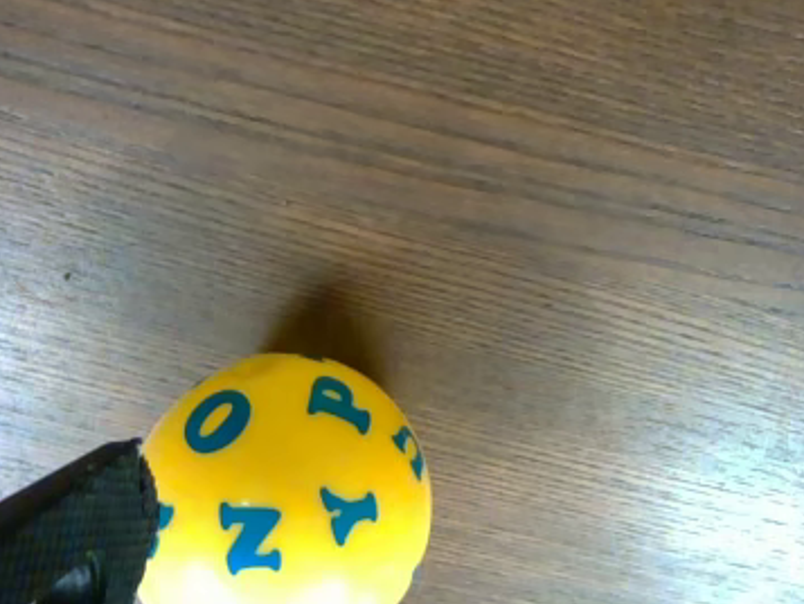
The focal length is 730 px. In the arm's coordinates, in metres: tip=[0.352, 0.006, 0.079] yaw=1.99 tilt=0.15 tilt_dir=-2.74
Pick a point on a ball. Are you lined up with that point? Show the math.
Ball: at (284, 451)
Spot straight below the gripper: (502, 245)
Error right in the image ≈ -0.042 m
Error up in the image ≈ -0.025 m
Image right, in the arm's axes = (cos(yaw), sin(yaw)) = (cos(1.99), sin(1.99)) = (-0.407, 0.913)
Image up, in the arm's axes = (-sin(yaw), cos(yaw)) = (-0.913, -0.407)
Move = error right × image right + error up × image up = -0.042 × (-0.407, 0.913) + (-0.025) × (-0.913, -0.407) = (0.040, -0.028) m
New position = tip + move = (0.352, 0.006) + (0.040, -0.028) = (0.392, -0.022) m
Distance to move = √(0.040² + (-0.028)²) = 0.049 m
Lined up (within 0.02 m)? 0.049 ≥ 0.02, so no
